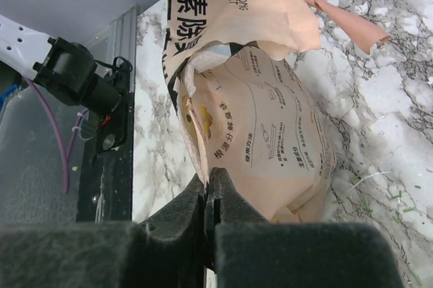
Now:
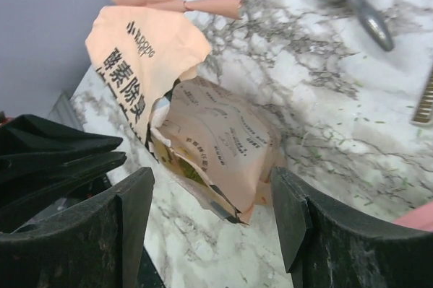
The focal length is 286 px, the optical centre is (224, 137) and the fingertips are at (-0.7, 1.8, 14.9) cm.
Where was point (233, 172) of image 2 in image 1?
[255, 177]
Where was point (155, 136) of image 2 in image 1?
[186, 75]
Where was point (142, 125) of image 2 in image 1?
[177, 59]
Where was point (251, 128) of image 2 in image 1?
[303, 138]
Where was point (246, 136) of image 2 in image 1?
[293, 144]
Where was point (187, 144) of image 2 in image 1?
[218, 110]
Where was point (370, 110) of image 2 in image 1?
out of view
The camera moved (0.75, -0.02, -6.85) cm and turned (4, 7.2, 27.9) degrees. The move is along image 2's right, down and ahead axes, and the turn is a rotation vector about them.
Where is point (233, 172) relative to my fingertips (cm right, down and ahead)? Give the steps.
In image 1: (255, 177)
Lens distortion: small
Without the rotation = (255, 177) rotated by (-4, -7.2, -27.9) degrees = (240, 186)
Disparity in y = 186 - 172 = 14 px
Pixels from centre = 186 - 137 = 49 px
Depth = (focal length · move down - pixels from centre · move ahead) / disparity = (286 · (-0.02) - 49 · (-6.85)) / 14 = (-5.72 - (-335.65)) / 14 = 329.93 / 14 = 23.6 cm
Right of the camera = (x - centre x) · depth / focal length = (233 - 224) · 23.6 / 286 = 0.7 cm
Down from the camera = (y - centre y) · depth / focal length = (172 - 137) · 23.6 / 286 = 2.9 cm
Offset = (right, down, depth) - fingertips = (0.7, 2.9, 23.6) - (-0.7, 1.8, 14.9) = (1.4, 1.1, 8.7) cm
Is that point where the fingertips would close? no
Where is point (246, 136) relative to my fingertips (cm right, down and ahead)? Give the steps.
In image 1: (293, 144)
Lens distortion: too large to triangulate
Estimated depth ≈ 27.3 cm
Right of the camera = (x - centre x) · depth / focal length = (246 - 224) · 27.3 / 286 = 2.1 cm
Down from the camera = (y - centre y) · depth / focal length = (136 - 137) · 27.3 / 286 = -0.1 cm
Offset = (right, down, depth) - fingertips = (2.1, -0.1, 27.3) - (-0.7, 1.8, 14.9) = (2.8, -1.9, 12.4) cm
Is that point where the fingertips would close? no
